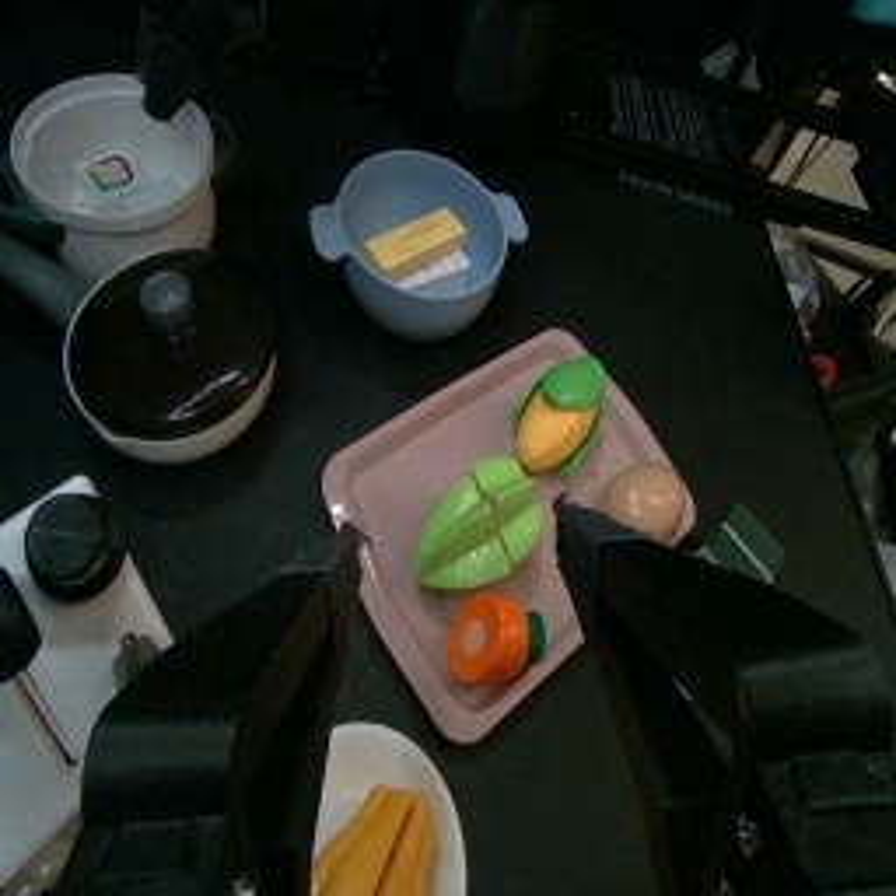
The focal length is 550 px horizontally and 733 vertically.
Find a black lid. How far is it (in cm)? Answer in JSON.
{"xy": [173, 344], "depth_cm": 33.8}
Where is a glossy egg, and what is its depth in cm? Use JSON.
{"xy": [649, 495], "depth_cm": 37.4}
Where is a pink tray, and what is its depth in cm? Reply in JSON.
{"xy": [390, 481], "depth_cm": 36.6}
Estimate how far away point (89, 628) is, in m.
0.29
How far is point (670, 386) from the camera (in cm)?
47.2
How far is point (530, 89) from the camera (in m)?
0.56
